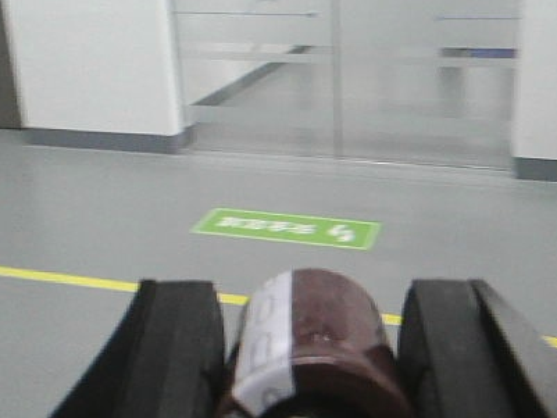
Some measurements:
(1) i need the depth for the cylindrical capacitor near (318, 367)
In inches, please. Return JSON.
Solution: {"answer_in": 3.6}
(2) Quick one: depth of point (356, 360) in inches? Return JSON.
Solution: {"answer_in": 3.7}
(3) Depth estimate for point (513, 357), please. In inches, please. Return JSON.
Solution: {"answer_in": 3.4}
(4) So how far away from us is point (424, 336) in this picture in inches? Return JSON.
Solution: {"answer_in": 3.7}
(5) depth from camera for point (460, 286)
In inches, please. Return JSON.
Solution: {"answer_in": 4.1}
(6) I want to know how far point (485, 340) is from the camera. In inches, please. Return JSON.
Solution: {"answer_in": 3.7}
